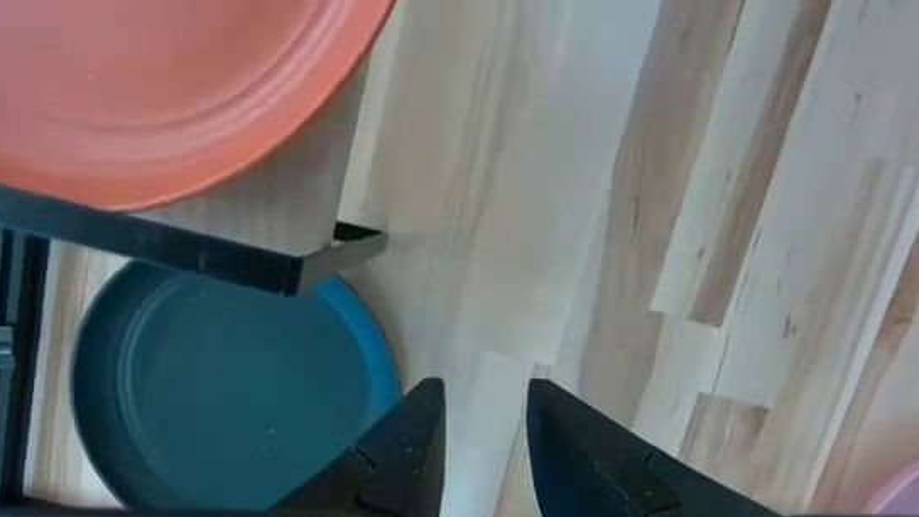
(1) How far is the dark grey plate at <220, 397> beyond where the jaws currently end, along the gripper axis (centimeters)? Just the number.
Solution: 20.6
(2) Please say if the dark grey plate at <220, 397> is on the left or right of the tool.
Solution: left
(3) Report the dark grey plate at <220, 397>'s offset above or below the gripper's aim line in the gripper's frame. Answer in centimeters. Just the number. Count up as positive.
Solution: -11.4
